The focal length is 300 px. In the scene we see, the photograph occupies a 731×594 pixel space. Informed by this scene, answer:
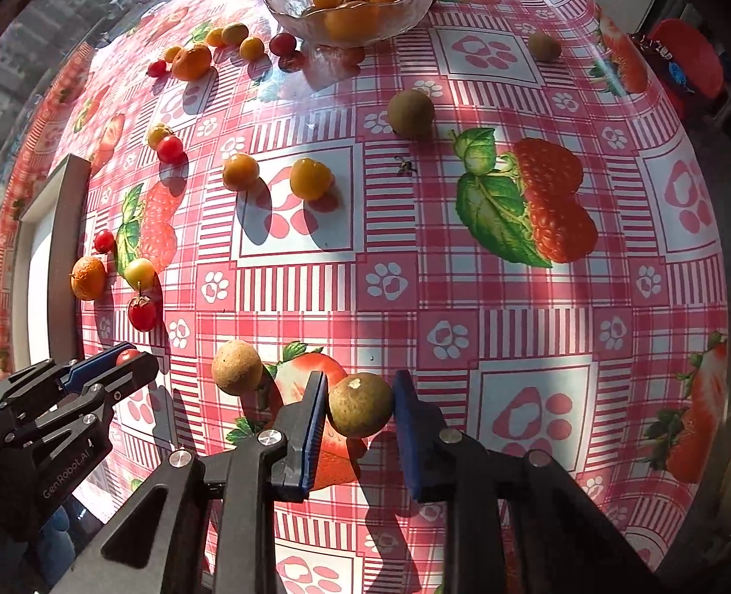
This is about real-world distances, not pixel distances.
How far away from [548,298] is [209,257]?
0.187 m

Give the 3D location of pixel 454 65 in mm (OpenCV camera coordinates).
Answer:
(60, -154, 149)

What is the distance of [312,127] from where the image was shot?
15.8 centimetres

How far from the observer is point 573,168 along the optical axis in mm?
132

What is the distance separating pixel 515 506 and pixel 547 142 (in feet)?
0.589

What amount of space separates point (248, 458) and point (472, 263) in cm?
12.3

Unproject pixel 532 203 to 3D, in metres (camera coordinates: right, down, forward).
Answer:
(0.088, -0.050, 0.135)

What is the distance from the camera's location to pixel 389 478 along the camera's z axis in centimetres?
13.3

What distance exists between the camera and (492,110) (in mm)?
142

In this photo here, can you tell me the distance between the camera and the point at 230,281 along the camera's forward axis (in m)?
0.155

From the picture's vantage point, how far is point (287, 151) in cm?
15.9

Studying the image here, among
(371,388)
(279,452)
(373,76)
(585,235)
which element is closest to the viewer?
(279,452)

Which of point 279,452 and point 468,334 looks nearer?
point 279,452

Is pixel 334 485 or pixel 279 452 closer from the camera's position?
pixel 279 452

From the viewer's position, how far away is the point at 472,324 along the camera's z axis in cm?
13.5

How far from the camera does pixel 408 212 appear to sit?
14.4 cm

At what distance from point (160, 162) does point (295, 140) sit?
0.121m

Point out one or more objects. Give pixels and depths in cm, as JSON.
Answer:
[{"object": "brown longan", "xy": [360, 404], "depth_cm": 9.9}]
